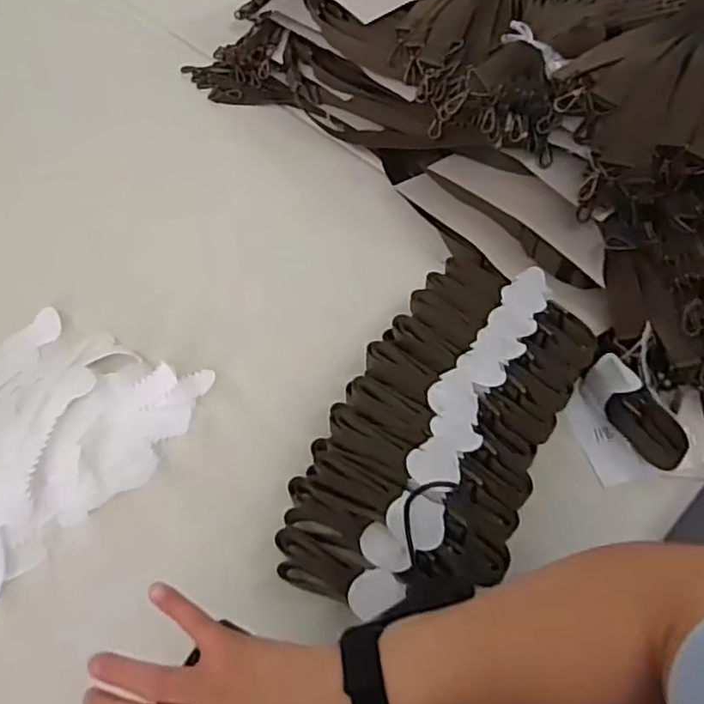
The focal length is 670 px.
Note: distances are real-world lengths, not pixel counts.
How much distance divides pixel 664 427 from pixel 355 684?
0.462 meters

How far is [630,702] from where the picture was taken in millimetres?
386

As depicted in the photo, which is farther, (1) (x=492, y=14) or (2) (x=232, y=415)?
(1) (x=492, y=14)

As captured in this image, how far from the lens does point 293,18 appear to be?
1097 millimetres

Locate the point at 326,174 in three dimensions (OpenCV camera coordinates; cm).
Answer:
(-4.1, -28.9, 105.4)

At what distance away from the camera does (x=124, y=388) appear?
801 mm

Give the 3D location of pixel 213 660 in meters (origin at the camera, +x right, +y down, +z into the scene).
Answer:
(-0.085, 0.184, 0.435)

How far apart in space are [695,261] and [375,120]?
1.713 ft

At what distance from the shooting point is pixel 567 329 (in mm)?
775

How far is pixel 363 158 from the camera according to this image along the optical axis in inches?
41.46

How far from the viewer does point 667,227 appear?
781 millimetres

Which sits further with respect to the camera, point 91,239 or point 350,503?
point 91,239

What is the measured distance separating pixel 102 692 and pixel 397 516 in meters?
0.285

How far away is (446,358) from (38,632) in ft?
1.607

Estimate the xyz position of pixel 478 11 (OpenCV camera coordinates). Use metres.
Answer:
(0.187, -0.496, 0.921)

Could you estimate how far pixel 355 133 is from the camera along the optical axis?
1.091m

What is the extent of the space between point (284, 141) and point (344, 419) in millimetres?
624

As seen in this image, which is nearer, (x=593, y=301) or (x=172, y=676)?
(x=172, y=676)

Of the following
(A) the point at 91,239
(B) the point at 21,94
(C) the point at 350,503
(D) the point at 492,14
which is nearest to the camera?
(C) the point at 350,503

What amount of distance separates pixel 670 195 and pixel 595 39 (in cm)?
22.5

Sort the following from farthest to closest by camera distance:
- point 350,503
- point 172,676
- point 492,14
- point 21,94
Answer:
1. point 21,94
2. point 492,14
3. point 350,503
4. point 172,676

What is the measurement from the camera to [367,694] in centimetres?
42.7

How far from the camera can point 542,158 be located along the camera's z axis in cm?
87.4
